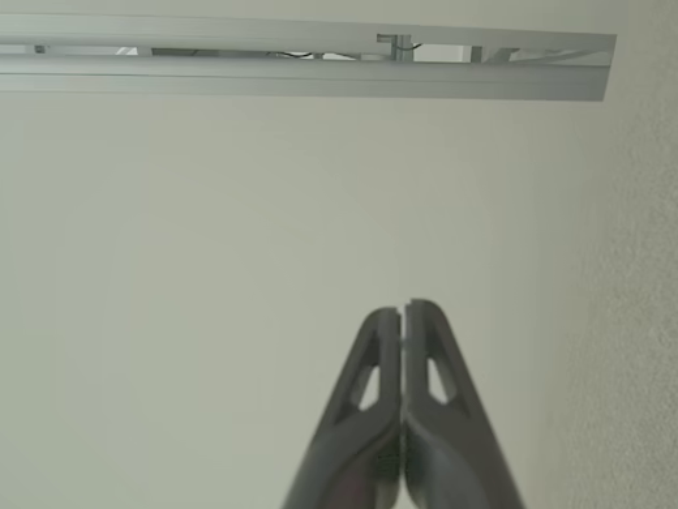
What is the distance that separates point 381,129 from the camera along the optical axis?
0.706 metres

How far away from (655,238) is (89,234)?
654mm

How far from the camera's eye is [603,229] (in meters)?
0.356

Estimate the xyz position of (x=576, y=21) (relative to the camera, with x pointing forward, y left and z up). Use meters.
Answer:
(0.644, -0.245, 0.241)

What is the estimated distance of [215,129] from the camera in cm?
71.6

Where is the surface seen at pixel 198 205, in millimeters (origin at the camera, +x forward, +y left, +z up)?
(756, 160, 56)

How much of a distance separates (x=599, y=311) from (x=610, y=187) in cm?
7.2

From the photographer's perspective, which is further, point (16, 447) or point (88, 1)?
point (16, 447)

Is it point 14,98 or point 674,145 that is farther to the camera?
point 14,98

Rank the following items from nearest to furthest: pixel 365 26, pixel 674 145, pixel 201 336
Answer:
pixel 674 145 → pixel 365 26 → pixel 201 336

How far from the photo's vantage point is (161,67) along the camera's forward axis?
2.259 ft

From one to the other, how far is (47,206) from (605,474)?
66.1 centimetres

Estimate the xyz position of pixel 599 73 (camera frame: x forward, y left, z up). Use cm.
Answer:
(66.4, -27.7, 19.4)

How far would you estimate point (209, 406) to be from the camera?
0.883 metres

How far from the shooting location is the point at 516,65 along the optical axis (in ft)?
2.199

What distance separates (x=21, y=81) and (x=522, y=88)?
0.524 m

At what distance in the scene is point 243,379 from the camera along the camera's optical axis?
33.96 inches

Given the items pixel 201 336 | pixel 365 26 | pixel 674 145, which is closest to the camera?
pixel 674 145

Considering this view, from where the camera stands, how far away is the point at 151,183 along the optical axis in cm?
74.6

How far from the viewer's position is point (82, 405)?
882 mm

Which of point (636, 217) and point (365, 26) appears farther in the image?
point (365, 26)

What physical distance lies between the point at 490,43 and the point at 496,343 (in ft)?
1.233

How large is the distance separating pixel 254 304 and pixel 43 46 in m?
0.361
